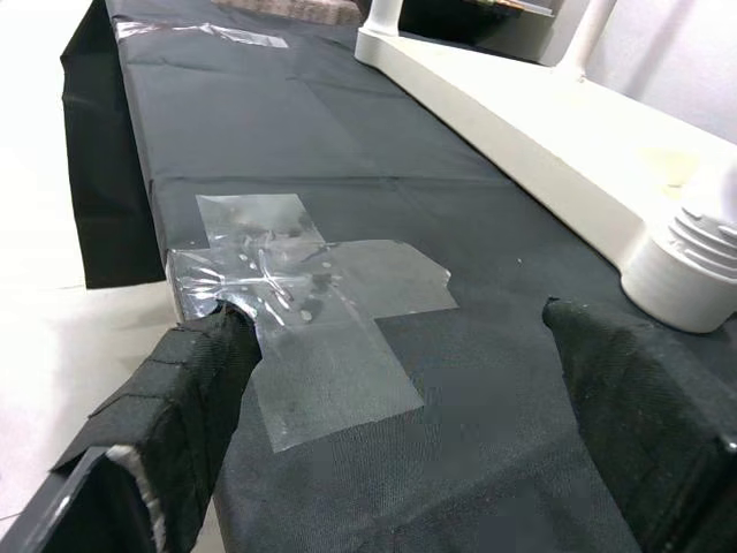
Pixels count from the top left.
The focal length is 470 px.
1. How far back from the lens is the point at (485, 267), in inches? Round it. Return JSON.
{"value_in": 10}
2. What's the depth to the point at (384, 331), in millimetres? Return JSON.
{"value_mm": 193}
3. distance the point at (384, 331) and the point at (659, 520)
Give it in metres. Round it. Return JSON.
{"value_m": 0.13}
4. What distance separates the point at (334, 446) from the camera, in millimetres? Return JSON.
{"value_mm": 144}
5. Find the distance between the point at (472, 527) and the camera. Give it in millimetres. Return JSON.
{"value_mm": 132}
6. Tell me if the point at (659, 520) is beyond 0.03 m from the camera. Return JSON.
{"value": true}
